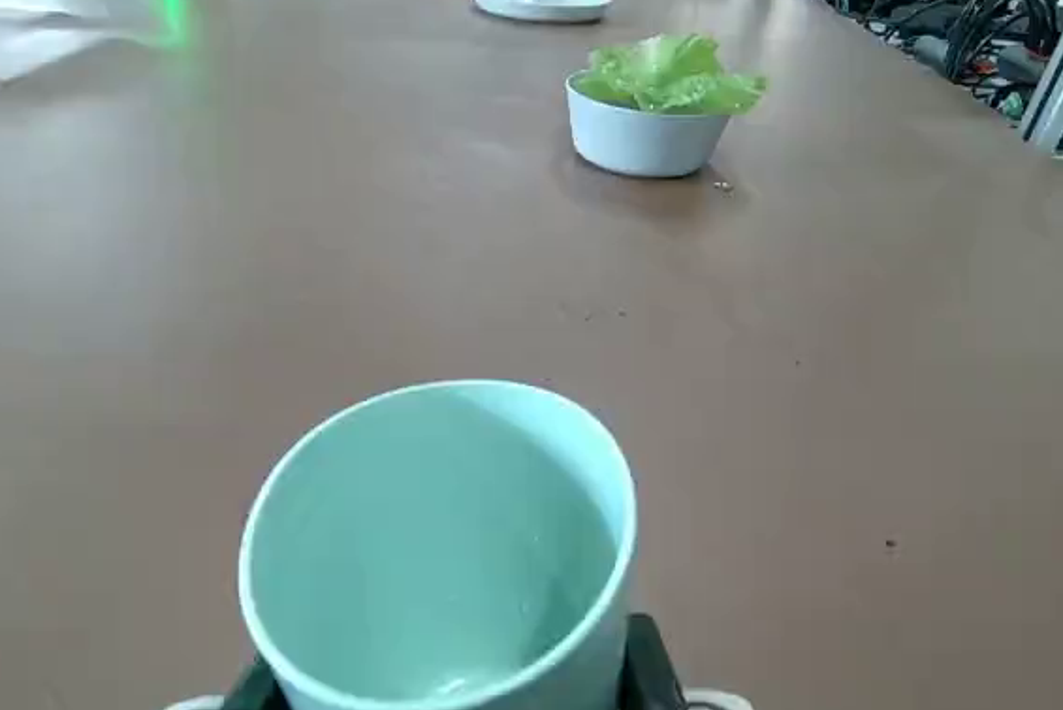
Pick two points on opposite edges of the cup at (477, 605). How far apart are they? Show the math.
Real size: about 5.9 cm
Edges: (241, 605), (625, 605)
Apparent size = 625 - 241 = 384 px
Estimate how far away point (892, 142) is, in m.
0.606
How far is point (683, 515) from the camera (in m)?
0.246
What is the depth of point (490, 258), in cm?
38.7
